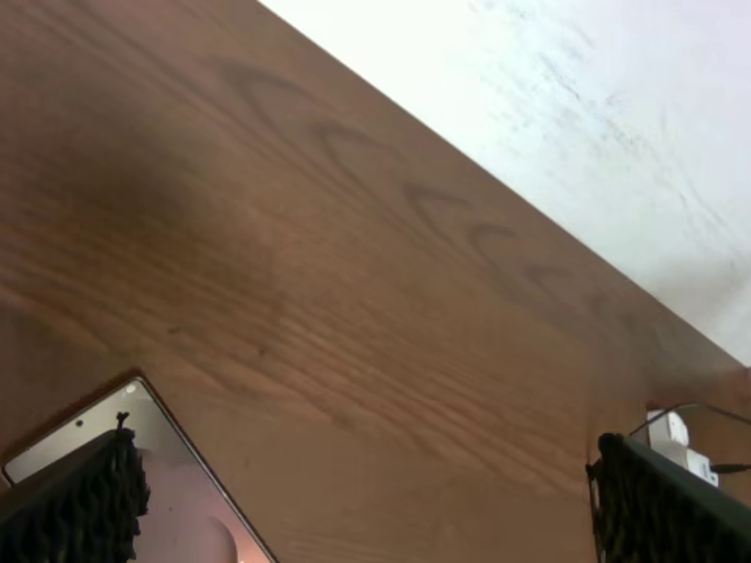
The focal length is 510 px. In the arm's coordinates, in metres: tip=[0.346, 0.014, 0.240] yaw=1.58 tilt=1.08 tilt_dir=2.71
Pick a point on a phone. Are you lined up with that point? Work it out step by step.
Phone: at (197, 529)
Where the gripper would land if lowered straight down: (89, 504)
Gap right in the picture: about 0.058 m
Gap up in the picture: about -0.011 m
Picture right, in the arm's axes = (cos(yaw), sin(yaw)) = (cos(1.58), sin(1.58)) = (-0.009, 1.000)
Picture up, in the arm's axes = (-sin(yaw), cos(yaw)) = (-1.000, -0.009)
Move = gap right * picture right + gap up * picture up = 0.058 * (-0.009, 1.000) + (-0.011) * (-1.000, -0.009) = (0.010, 0.058) m
Goal = tip + move = (0.346, 0.014) + (0.010, 0.058) = (0.356, 0.072) m
Length of the move = sqrt(0.010^2 + 0.058^2) = 0.059 m
Lined up (within 0.02 m)? 0.059 >= 0.02, so no
